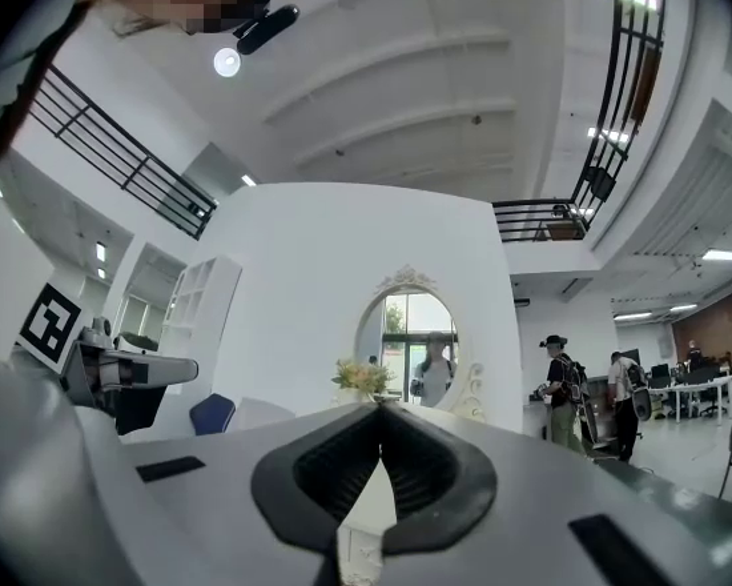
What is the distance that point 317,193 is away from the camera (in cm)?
160.0

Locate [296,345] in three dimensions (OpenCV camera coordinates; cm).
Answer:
(-38.1, 28.2, 104.2)

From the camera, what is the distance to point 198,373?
3.913 feet

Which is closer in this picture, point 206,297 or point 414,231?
point 414,231

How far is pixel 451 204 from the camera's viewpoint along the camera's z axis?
3.351 feet

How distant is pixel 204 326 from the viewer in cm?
130.2

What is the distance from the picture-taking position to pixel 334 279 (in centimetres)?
110.7

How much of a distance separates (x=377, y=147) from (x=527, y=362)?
5313mm

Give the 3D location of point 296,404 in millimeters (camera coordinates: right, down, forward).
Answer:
(-359, 555, 906)

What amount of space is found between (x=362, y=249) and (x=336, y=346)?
544 mm

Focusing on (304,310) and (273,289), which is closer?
(304,310)

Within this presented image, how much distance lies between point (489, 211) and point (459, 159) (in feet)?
14.549

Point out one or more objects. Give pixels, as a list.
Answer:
- mirror (409, 346)

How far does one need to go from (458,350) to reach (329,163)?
5.437m

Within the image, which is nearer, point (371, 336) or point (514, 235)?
point (371, 336)

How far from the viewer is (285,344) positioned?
1.082 metres

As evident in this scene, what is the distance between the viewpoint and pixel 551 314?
8.396ft

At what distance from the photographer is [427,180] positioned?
472.1 cm
